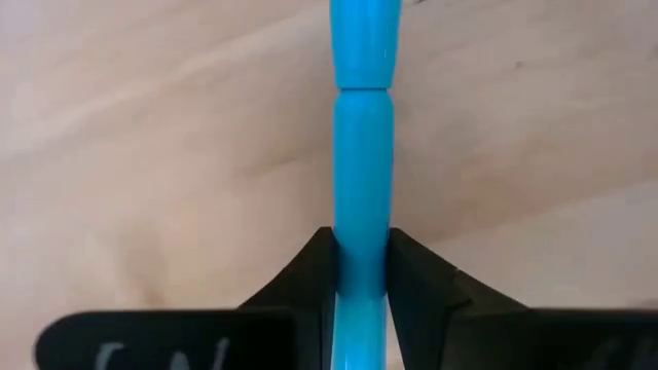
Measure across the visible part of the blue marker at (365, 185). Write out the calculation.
True span ≈ 1.5 cm
Edges: (334, 185), (390, 185)
Span in pixels = 390 − 334 = 56 px
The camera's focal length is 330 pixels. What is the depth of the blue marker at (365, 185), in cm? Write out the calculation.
Distance = focal length × true span ÷ span in pixels = 330 × 1.5 ÷ 56 = 8.8 cm
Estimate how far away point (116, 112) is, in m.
0.132
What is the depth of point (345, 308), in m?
0.098
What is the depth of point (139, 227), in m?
0.141
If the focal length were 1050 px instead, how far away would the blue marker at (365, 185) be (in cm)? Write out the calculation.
Distance = focal length × true span ÷ span in pixels = 1050 × 1.5 ÷ 56 = 28.1 cm
